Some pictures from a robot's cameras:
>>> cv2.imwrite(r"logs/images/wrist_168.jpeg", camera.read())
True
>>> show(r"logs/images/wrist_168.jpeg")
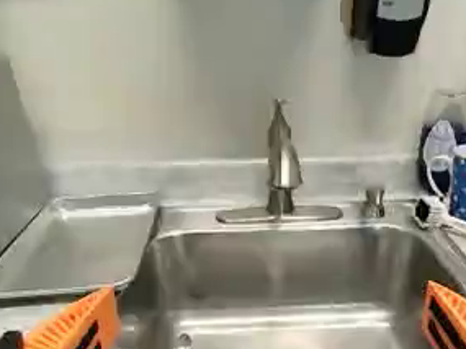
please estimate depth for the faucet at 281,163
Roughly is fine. About 56 cm
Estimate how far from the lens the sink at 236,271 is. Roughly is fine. About 79 cm
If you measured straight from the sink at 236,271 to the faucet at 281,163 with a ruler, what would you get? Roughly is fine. About 32 cm
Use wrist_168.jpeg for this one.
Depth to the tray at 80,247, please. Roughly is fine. About 73 cm
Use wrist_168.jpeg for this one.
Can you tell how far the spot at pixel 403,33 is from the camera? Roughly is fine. About 67 cm
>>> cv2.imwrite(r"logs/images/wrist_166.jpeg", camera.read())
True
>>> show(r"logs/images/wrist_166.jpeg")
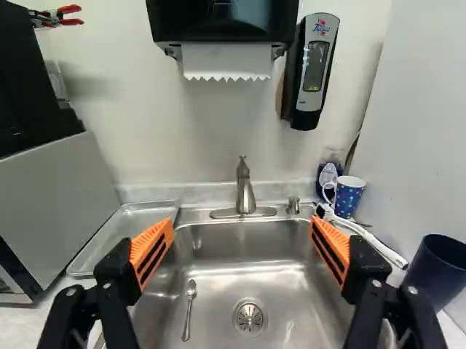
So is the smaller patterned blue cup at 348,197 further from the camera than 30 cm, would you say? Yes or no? Yes
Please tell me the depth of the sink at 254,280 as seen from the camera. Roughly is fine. About 65 cm
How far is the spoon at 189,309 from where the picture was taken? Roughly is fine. About 57 cm
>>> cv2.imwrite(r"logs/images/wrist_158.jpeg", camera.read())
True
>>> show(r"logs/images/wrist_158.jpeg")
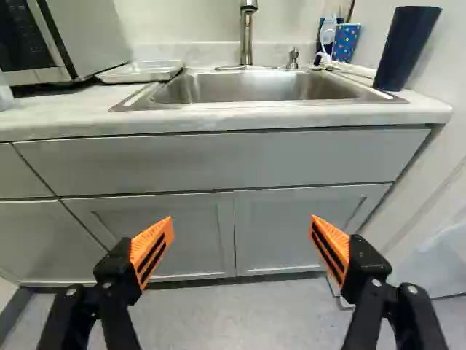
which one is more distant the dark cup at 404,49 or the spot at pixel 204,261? The spot at pixel 204,261
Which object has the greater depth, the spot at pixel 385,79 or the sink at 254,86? The sink at 254,86
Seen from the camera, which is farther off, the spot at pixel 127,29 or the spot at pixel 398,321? The spot at pixel 127,29
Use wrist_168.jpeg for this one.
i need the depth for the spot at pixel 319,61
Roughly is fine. About 79 cm
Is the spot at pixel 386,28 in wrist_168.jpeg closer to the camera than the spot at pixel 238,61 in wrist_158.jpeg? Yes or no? Yes
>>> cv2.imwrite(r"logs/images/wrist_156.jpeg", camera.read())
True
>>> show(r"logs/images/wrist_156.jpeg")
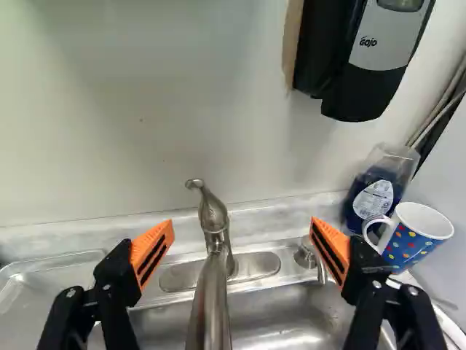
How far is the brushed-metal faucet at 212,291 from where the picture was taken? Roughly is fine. About 17 cm
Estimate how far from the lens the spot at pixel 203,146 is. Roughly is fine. About 32 cm
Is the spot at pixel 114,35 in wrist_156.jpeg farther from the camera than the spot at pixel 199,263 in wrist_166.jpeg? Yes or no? No
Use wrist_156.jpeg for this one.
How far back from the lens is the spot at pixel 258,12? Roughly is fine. About 22 cm
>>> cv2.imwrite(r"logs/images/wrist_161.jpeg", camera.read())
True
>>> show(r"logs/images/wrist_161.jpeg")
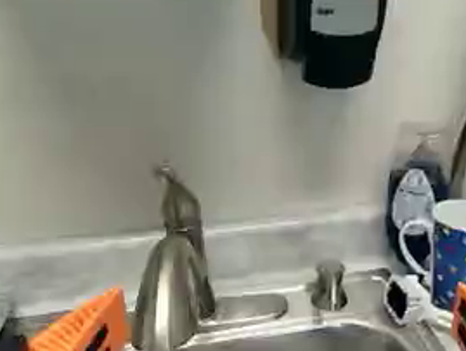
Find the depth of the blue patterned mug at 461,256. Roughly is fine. About 51 cm
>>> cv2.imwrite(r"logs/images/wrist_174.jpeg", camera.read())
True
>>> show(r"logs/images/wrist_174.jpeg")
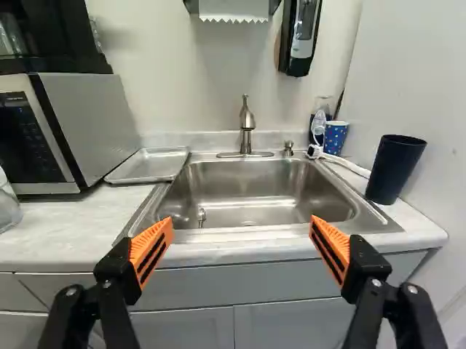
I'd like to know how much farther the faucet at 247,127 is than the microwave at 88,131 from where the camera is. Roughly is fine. About 19 cm
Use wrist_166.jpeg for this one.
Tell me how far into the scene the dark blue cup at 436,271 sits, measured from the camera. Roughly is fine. About 30 cm
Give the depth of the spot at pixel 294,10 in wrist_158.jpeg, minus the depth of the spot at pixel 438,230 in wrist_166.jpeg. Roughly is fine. 32 cm
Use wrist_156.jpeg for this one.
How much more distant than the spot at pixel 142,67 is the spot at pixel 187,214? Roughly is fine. About 16 cm
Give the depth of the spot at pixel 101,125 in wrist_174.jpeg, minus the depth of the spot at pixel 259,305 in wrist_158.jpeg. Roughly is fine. -25 cm
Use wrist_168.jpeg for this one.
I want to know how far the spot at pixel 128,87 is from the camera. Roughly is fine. About 82 cm
